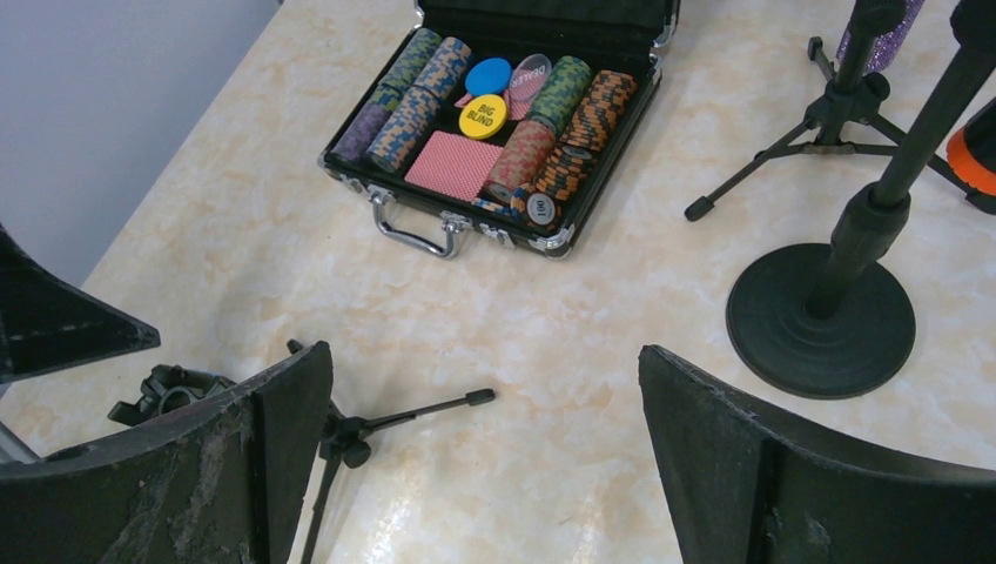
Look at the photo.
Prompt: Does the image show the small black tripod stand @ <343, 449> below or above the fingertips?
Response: The small black tripod stand @ <343, 449> appears below the fingertips in the image.

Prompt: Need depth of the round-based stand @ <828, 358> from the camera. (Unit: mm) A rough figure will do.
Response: Relative to the camera, the round-based stand @ <828, 358> sits at a depth of 321mm.

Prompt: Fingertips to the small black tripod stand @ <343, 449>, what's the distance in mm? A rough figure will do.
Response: The straight-line distance between the gripper tips and the small black tripod stand @ <343, 449> is 288mm.

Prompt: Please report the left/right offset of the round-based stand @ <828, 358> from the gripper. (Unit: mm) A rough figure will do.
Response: Laterally, the round-based stand @ <828, 358> lies away from the gripper tips by 215mm right.

